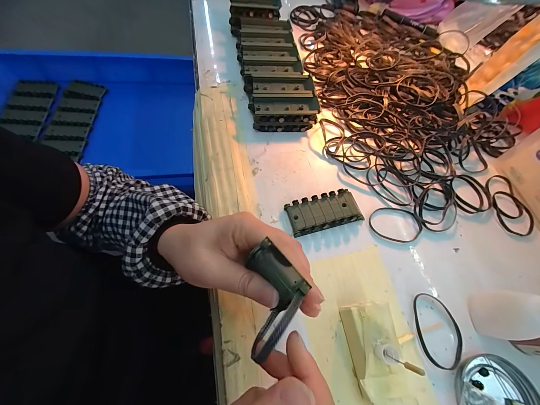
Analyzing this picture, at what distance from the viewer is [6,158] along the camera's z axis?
0.685 feet

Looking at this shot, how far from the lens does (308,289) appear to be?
0.144m

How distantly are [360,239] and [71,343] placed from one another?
0.344m

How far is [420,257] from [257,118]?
28.2cm

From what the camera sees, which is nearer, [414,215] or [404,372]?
[404,372]

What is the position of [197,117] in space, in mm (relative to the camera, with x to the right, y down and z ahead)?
(-116, -136, 367)

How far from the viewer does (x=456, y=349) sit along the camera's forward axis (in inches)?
9.33

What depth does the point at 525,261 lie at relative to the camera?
0.291m

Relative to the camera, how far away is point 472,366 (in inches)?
9.03

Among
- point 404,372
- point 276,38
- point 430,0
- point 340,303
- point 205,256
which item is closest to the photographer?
point 205,256

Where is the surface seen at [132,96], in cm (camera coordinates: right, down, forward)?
(-38.0, -29.1, 63.3)

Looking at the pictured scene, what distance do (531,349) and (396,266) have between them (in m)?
0.139

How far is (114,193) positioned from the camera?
0.291m

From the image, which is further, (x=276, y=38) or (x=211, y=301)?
(x=276, y=38)

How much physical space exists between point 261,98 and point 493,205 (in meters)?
0.367

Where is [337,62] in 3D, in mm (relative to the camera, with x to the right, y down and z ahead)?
(132, -273, 449)

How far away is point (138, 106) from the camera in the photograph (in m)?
0.653

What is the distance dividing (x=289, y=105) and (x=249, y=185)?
144 mm

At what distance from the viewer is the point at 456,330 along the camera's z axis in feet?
0.808

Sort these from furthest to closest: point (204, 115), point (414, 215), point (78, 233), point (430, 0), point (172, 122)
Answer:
point (172, 122)
point (430, 0)
point (204, 115)
point (414, 215)
point (78, 233)

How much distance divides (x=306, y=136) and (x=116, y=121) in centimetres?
59.8

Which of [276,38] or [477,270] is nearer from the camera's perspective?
[477,270]

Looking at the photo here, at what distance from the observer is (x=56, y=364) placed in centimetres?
23.3
